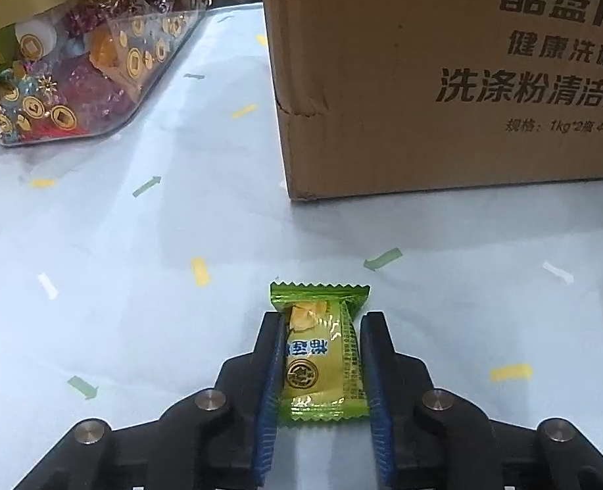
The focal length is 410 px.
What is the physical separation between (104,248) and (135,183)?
38 mm

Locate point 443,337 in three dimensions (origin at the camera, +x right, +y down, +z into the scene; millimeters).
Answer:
(46, 31, 125)

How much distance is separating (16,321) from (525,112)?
216mm

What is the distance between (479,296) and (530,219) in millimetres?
48

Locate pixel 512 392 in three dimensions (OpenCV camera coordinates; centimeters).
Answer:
(6.6, 4.8, 11.0)

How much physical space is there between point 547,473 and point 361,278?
95 millimetres

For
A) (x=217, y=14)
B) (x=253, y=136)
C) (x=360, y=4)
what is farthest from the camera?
(x=217, y=14)

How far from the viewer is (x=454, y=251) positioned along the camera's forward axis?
14.4 cm

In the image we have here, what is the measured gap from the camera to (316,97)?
11.9cm

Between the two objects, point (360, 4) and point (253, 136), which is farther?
point (253, 136)

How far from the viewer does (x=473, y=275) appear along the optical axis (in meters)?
0.138

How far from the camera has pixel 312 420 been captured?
112mm

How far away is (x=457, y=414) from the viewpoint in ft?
0.230

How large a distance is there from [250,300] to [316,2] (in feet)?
0.318

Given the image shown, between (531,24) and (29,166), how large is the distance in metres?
0.252

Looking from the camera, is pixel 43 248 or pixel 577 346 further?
pixel 43 248

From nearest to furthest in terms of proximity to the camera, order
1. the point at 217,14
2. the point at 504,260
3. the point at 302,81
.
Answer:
the point at 302,81 < the point at 504,260 < the point at 217,14

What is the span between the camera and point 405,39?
10.3 cm

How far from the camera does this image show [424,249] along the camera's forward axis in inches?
5.75

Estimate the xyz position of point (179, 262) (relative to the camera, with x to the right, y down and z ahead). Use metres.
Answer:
(-0.047, 0.007, 0.150)

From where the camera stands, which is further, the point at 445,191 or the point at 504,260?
the point at 445,191

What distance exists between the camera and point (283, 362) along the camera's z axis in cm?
10.7

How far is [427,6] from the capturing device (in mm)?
94
